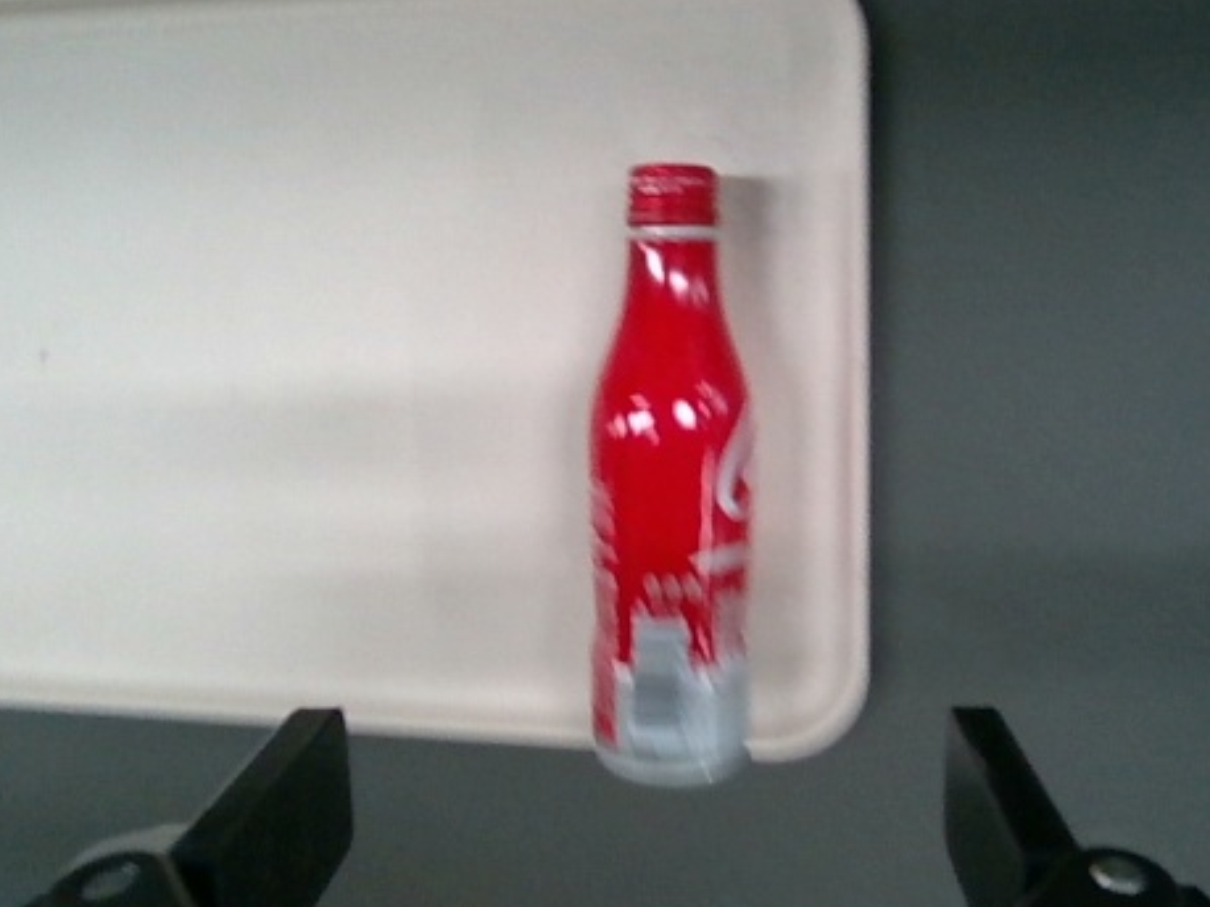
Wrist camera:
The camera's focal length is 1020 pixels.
Q1. How wide do my fingers need to spread to hold the coke bottle? Use centimetres.
A1. About 5.1 cm.

Q2. How long is the coke bottle please? Use centimetres.
A2. About 20.2 cm.

Q3. Tell me how far into the scene the tray sits, measured from the camera. Use centimetres.
A3. Approximately 37.4 cm.

